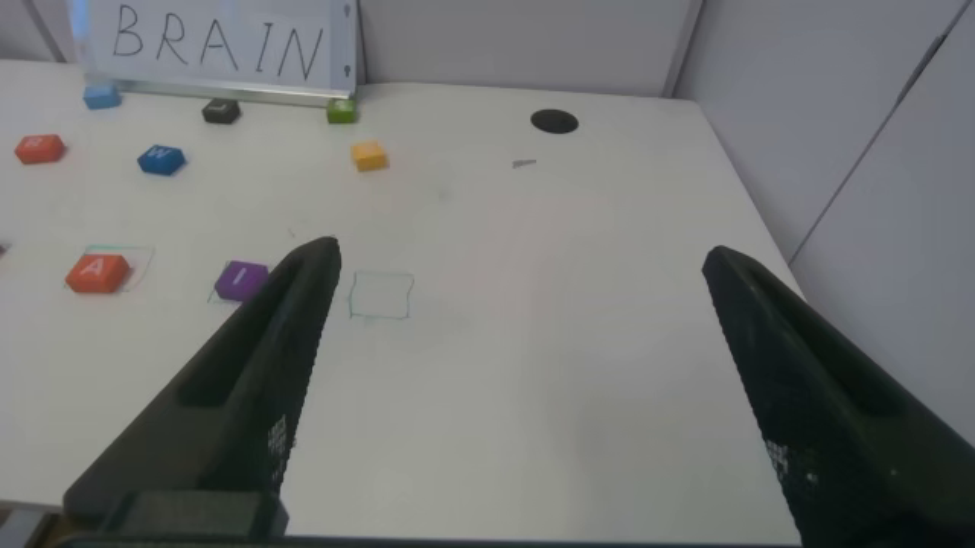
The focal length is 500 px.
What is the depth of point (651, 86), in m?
0.675
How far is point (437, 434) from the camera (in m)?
0.323
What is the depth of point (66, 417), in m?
0.318
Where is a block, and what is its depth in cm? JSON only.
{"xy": [96, 276], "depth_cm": 38.3}
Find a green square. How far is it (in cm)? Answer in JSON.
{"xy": [340, 108], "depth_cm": 57.5}
